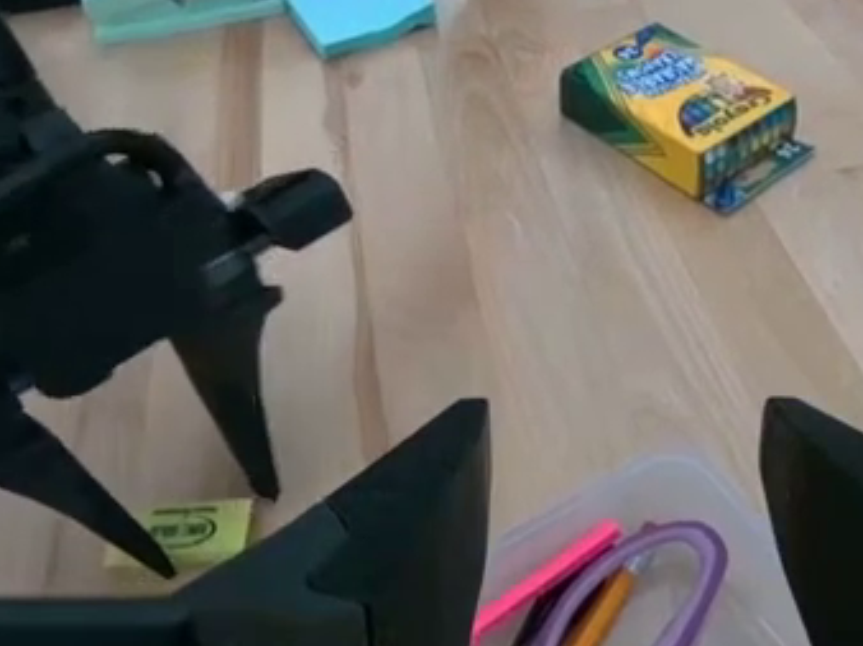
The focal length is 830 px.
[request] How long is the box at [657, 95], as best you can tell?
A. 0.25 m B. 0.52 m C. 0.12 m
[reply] C.
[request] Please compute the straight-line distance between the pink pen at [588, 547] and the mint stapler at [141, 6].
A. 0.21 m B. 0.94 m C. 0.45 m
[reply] C.
